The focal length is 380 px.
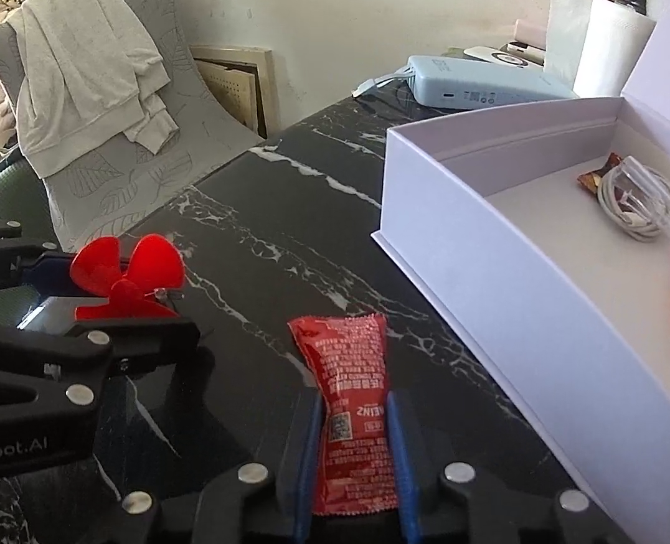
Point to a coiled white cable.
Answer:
(641, 199)

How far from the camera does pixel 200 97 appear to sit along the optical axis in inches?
29.14

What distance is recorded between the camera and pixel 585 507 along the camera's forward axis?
0.182 ft

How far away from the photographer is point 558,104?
0.578ft

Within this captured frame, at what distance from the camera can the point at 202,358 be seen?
143mm

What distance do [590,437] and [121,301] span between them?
0.170 m

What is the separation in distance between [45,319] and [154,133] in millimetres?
642

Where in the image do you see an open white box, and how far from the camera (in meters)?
(485, 267), 0.117 meters

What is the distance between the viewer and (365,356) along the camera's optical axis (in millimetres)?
131

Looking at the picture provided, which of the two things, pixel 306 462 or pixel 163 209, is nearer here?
pixel 306 462

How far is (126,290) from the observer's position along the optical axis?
130 mm

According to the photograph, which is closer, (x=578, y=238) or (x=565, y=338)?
(x=565, y=338)

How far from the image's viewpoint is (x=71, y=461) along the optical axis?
67mm

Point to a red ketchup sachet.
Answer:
(352, 404)

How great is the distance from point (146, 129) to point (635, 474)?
32.94 inches

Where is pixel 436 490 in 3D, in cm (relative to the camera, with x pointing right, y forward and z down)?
(2.2, 7.1, 4.7)

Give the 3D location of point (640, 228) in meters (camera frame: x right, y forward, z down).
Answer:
(0.175, 0.169, -0.029)

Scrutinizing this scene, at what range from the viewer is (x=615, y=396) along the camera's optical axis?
0.261 feet

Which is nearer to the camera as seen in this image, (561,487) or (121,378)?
(561,487)

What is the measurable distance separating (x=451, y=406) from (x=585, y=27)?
1.149 feet
